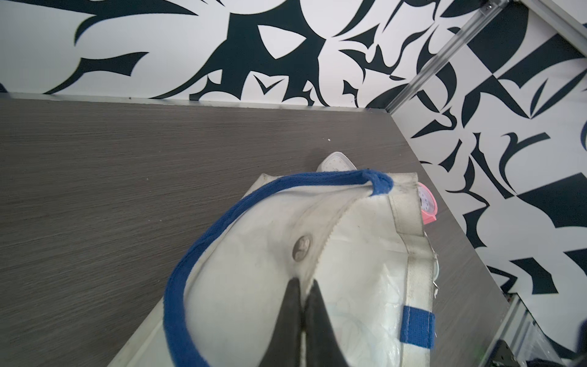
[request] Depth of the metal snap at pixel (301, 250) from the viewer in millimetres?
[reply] 100
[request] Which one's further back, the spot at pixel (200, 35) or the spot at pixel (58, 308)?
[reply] spot at pixel (200, 35)
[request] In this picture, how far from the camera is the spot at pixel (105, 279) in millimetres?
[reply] 268
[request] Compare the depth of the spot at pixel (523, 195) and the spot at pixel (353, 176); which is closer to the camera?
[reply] spot at pixel (353, 176)
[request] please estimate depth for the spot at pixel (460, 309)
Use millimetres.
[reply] 515
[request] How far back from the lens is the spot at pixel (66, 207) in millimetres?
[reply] 285
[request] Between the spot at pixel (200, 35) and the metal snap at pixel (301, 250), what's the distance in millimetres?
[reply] 439
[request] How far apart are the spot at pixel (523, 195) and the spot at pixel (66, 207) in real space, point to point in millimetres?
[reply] 1035
